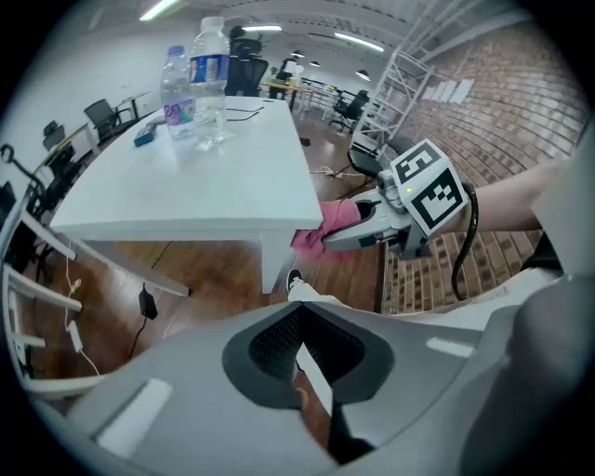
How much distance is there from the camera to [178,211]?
14.6 centimetres

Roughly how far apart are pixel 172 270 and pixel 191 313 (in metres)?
0.320

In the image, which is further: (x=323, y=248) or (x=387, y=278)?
(x=387, y=278)

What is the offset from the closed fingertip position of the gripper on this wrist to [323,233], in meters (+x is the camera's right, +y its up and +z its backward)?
(0.024, 0.054, -0.091)

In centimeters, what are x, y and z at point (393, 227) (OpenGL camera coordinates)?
(11.2, 0.8, -15.2)

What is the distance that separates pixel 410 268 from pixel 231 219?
3.383 ft

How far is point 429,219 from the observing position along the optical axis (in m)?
0.122

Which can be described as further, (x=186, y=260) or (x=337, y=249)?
(x=186, y=260)

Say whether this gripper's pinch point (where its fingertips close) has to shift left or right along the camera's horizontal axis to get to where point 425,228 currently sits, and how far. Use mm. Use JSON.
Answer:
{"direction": "right", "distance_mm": 132}

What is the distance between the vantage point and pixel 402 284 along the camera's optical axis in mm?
776

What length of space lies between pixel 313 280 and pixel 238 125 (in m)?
0.902

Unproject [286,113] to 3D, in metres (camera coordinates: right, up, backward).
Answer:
(-0.053, 0.462, -0.442)

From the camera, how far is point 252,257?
2.993ft

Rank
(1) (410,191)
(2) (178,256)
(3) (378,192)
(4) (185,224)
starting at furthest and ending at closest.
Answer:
(2) (178,256) > (3) (378,192) > (4) (185,224) > (1) (410,191)

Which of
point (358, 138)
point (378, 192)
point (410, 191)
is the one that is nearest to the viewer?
point (410, 191)

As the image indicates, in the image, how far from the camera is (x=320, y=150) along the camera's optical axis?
76.98 inches

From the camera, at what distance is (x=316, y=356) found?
87 mm

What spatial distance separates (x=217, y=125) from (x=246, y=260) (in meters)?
0.812

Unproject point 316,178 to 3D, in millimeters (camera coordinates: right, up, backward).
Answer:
(179, 622, -1521)

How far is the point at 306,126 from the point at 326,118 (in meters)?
1.231

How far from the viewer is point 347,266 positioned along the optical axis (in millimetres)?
1035

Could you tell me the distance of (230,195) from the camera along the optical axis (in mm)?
177

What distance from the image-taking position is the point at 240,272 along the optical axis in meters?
0.839

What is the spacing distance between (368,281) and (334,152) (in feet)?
6.365

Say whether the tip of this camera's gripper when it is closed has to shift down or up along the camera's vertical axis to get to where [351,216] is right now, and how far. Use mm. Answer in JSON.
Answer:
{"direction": "up", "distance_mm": 80}

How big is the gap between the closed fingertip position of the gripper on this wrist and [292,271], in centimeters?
83.4
